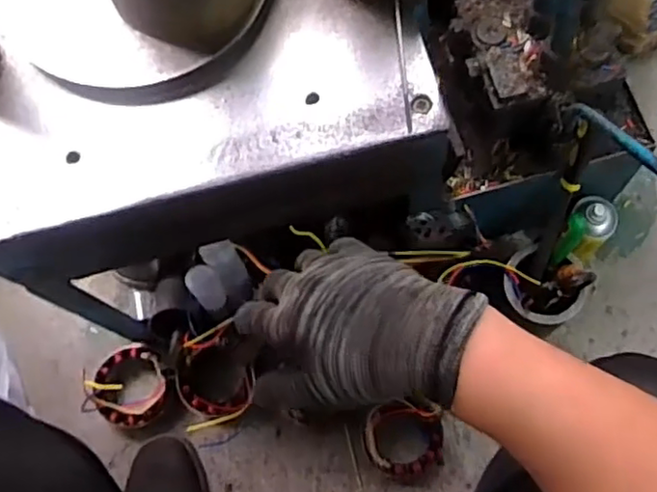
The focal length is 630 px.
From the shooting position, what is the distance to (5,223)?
60.3cm

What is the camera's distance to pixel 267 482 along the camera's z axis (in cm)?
91.5

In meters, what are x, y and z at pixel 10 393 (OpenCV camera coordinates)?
(-0.365, 0.173, 0.791)

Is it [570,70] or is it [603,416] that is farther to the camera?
[570,70]

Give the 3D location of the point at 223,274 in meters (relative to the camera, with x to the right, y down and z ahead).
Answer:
(-0.136, 0.039, 0.880)

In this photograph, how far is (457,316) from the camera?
0.350 m

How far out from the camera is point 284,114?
1.988 feet

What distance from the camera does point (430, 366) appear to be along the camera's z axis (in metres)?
0.343

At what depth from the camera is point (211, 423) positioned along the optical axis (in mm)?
941

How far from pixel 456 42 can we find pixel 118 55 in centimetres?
40.3

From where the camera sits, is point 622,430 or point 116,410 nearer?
point 622,430

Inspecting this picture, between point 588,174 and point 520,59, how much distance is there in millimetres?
259

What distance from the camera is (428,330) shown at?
34.7 cm

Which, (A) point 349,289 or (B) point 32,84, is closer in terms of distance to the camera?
(A) point 349,289

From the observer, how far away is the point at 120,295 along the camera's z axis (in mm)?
1033

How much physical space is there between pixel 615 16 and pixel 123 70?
2.628ft

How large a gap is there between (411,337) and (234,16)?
40.0cm

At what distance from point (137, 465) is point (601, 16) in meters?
0.996

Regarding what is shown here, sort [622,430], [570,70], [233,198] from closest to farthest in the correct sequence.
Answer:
[622,430] → [570,70] → [233,198]

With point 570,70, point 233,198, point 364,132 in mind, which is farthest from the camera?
point 233,198

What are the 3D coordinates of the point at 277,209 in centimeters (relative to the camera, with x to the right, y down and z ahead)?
(-6.5, -4.9, 89.2)

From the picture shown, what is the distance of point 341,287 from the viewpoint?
1.274 feet

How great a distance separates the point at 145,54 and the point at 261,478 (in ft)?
1.952
